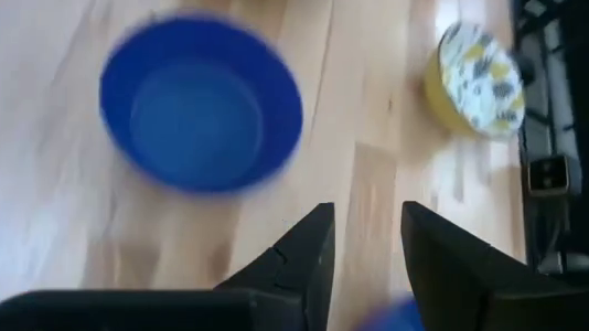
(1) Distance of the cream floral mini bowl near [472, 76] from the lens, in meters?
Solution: I'd say 0.402 meters.
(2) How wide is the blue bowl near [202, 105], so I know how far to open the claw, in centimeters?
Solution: Around 11.7 centimeters, I'd say.
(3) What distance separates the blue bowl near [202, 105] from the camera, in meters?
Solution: Its depth is about 0.264 meters.
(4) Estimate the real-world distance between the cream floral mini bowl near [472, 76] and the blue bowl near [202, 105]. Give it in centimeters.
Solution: Estimated: 29.2 centimeters.
